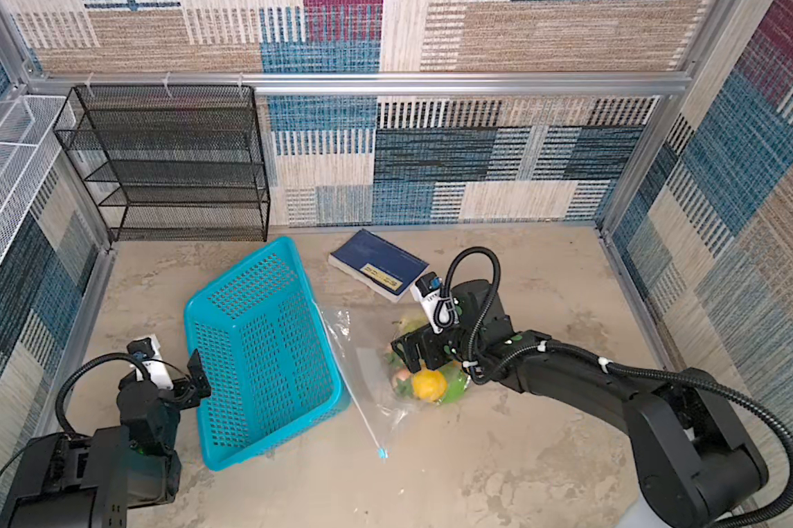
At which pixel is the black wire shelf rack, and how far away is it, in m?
(159, 163), 1.118 m
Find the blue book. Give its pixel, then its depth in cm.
(378, 264), 114.5 cm
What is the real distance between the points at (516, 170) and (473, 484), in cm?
67.0
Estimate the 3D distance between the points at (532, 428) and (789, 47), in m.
0.690
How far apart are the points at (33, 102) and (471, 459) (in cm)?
99.2
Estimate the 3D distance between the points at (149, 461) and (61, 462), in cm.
14.1
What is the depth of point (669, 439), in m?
0.474
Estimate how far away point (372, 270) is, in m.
1.133
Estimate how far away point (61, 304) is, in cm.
108.6
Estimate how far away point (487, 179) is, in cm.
118.1
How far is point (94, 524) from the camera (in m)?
0.450
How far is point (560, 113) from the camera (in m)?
1.047
